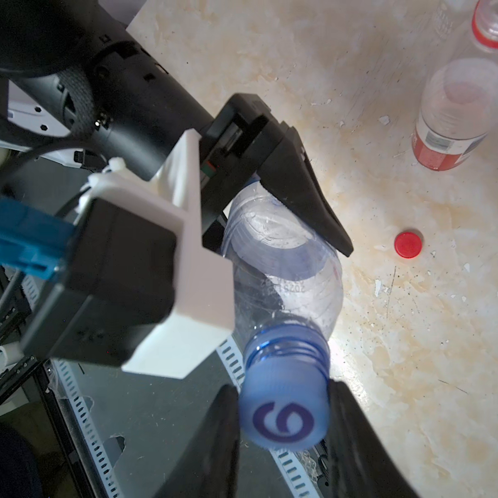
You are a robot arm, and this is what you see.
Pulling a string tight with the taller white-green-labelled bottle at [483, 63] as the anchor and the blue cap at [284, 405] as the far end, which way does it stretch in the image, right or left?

left

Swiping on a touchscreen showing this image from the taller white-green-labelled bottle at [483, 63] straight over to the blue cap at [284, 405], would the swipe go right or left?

left

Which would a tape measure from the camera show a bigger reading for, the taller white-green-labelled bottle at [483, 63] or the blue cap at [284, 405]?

the taller white-green-labelled bottle

